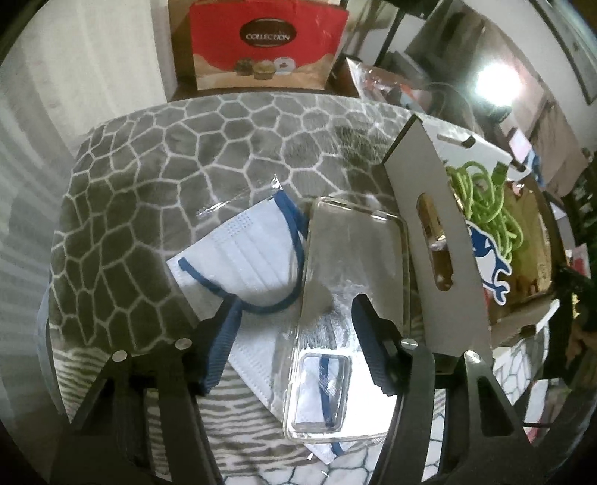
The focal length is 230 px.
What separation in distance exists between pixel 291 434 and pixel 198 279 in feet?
0.386

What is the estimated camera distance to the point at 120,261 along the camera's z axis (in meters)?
0.129

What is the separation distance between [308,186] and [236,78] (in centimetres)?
46.1

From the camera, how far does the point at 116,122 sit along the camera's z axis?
0.168 meters

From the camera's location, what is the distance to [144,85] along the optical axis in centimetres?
26.3

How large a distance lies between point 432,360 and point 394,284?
10.0cm

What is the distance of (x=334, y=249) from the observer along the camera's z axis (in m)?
0.157

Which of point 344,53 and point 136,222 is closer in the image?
point 136,222

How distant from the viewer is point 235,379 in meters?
0.118

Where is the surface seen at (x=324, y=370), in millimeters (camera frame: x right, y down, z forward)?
(18, 81, 127)

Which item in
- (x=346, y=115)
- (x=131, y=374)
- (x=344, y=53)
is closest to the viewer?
(x=131, y=374)

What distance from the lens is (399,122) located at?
0.226m

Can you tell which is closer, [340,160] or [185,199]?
[185,199]

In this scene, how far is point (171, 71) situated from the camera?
1.307ft

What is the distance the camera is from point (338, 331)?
0.450 feet

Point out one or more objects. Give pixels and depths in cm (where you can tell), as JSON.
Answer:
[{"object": "red gift bag", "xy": [267, 41]}, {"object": "green cable", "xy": [485, 202]}, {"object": "wrapped white face mask", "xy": [243, 257], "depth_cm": 14.5}, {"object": "cardboard box", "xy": [440, 239], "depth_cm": 13.1}, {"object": "blue-and-white whale sticker", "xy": [485, 257], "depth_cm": 13.7}, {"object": "grey hexagon-pattern blanket", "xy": [157, 194], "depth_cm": 15.0}]

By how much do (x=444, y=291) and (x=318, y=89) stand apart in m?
0.578

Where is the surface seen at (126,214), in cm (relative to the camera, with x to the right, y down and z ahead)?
(-13.0, -2.0, 14.1)
